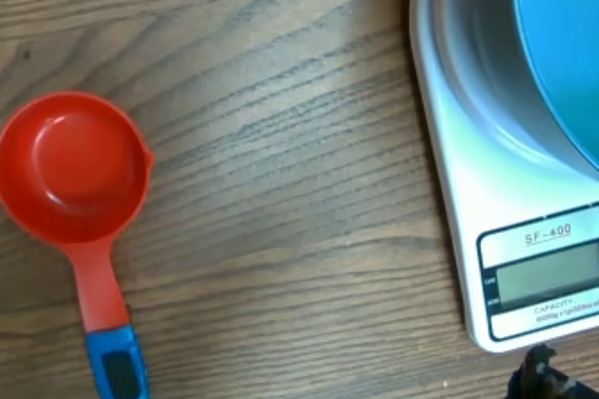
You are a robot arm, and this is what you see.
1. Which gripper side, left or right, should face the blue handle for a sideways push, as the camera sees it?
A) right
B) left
B
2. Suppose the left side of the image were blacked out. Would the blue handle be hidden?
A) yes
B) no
A
